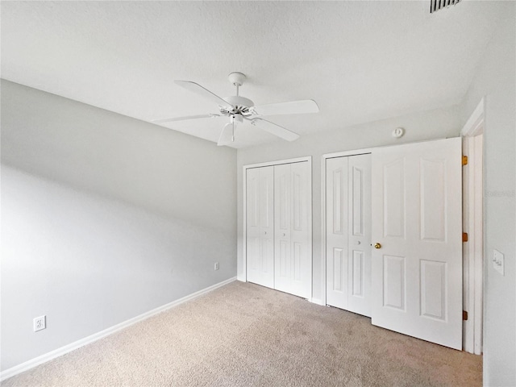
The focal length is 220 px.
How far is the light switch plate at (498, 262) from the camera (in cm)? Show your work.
Opposite edges: (498, 250), (498, 273)
Actual span ≈ 11.6 cm
Span in pixels = 273 − 250 = 23 px
Depth = focal length × actual span / span in pixels = 220 × 11.6 / 23 = 111.0 cm
